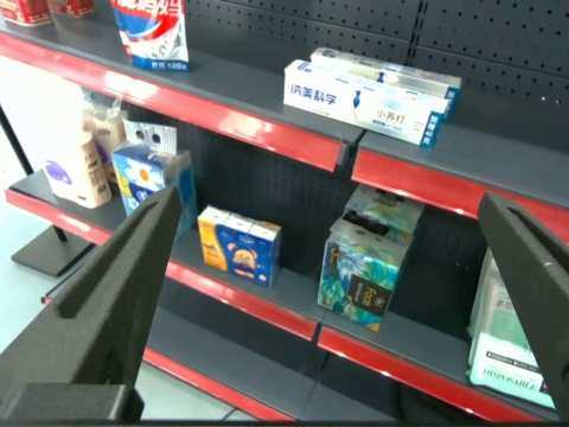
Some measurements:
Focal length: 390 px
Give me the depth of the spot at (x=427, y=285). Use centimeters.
roughly 85.1 centimeters
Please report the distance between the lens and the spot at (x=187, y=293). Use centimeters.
roughly 122.8 centimeters
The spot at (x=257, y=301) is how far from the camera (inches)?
roughly 31.2 inches
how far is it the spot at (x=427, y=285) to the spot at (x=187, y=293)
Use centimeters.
roughly 73.2 centimeters
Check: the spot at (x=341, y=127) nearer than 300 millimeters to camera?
no
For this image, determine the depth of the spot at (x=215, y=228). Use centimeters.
roughly 75.8 centimeters
